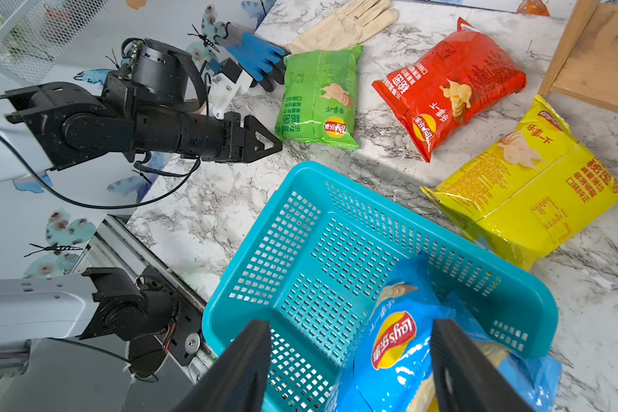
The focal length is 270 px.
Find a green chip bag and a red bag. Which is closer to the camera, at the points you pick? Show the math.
Green chip bag: pixel (320, 80), depth ≈ 49.8 cm
Red bag: pixel (434, 94), depth ≈ 42.3 cm
Comparison: 42.3 < 49.8
Closer to the camera: red bag
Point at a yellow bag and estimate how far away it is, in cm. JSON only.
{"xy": [532, 190], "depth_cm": 33.7}
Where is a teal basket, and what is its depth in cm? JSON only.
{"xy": [328, 238], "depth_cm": 46.2}
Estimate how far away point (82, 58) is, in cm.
53.2
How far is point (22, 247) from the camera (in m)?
0.535
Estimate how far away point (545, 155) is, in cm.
34.8
